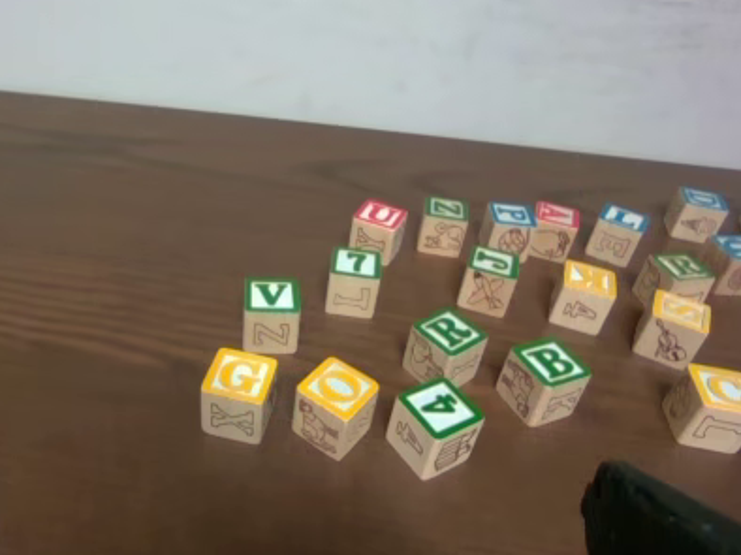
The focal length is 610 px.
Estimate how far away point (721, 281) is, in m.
0.409
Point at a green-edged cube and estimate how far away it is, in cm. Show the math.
Pixel: (435, 424)
Opposite edges: (402, 395), (465, 457)
Apparent size = sqrt((465 - 402)**2 + (457 - 395)**2) = 88 px
True size ~ 4.2 cm
Distance from the camera = focal length * true size / apparent size = 610 * 4.2 / 88 = 29.1 cm
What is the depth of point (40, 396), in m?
0.308
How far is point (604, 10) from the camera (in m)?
0.521
